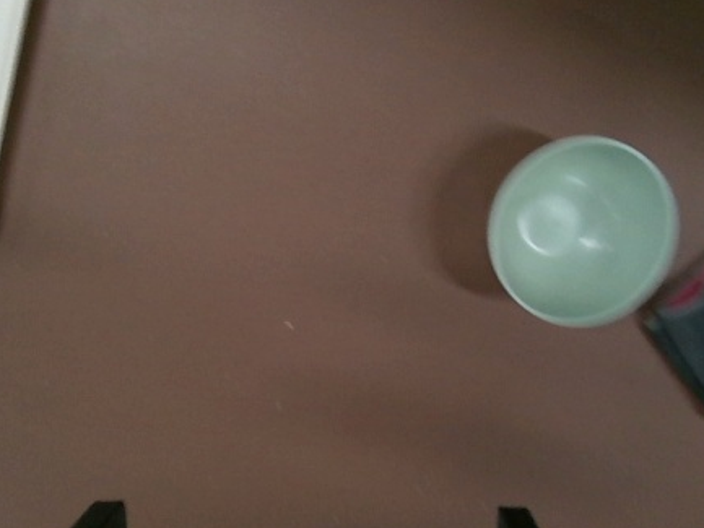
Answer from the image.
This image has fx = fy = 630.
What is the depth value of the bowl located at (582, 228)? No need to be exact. 438 millimetres
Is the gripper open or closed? The gripper is open, with its two dark fingertips spread well apart.
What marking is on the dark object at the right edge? A pinkish-red mark
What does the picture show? A pale green bowl sits on a plain brown surface beside a partly visible dark object with a red marking, with two black gripper tips at the bottom edge.
